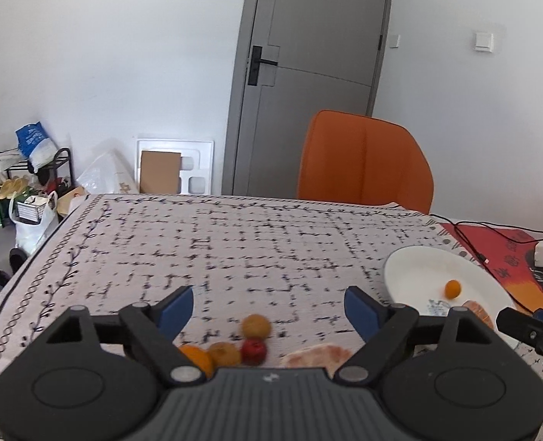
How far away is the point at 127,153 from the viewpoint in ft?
5.086

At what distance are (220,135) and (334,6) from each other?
1062 mm

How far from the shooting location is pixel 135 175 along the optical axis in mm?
1583

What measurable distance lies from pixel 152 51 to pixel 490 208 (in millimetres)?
1801

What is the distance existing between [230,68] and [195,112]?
1.064ft

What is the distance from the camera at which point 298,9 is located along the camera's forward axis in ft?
4.296

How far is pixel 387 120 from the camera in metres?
1.518

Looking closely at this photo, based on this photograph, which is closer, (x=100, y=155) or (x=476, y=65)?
(x=476, y=65)

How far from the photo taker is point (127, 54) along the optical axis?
127.8 cm

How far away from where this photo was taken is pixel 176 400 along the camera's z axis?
49 mm

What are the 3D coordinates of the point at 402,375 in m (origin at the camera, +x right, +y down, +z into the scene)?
(0.031, 0.036, 0.055)

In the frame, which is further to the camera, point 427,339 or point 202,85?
point 202,85

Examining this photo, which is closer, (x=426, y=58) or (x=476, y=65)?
(x=476, y=65)

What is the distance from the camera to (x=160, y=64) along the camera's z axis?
135.3cm

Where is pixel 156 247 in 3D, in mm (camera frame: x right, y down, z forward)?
(-147, 35, 345)

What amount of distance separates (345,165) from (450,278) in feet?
1.650

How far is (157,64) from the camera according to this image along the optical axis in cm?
134.7

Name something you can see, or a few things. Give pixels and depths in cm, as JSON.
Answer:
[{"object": "white plate", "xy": [419, 270], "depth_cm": 35.2}, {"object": "tan round fruit", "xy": [227, 353], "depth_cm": 20.9}, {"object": "small red fruit", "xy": [254, 351], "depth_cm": 21.9}, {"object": "grey door", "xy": [312, 74], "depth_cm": 151.5}, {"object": "patterned tablecloth", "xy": [235, 243], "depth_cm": 38.2}, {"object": "peeled citrus segment", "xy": [315, 352], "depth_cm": 22.2}]
